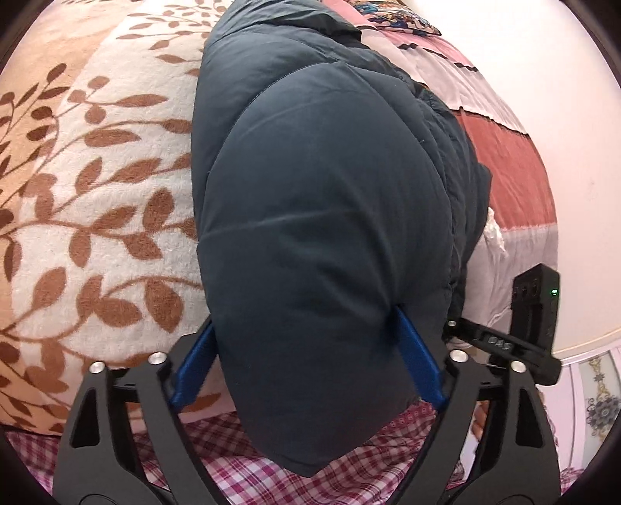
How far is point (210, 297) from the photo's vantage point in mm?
96

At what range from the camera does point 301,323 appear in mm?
87

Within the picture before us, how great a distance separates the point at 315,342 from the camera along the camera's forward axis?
89mm

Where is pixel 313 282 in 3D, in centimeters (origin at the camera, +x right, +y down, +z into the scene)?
(0.2, 1.2, 8.8)

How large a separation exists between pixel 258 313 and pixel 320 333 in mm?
25

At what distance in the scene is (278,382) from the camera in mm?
90

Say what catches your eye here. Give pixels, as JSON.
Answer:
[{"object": "jacket", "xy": [321, 202]}]

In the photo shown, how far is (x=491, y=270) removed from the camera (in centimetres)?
38.0

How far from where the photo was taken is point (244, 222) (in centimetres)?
8.8

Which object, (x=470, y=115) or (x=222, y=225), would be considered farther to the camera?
(x=470, y=115)

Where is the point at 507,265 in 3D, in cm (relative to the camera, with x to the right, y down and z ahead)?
(48.6, 3.7, 42.2)

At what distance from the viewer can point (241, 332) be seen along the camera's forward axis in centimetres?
8.9

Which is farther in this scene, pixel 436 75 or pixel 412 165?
pixel 436 75

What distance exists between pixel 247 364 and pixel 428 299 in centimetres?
10.8

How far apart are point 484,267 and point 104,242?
530 millimetres

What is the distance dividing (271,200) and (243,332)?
0.053 m

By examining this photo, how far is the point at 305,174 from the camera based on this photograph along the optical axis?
0.277ft
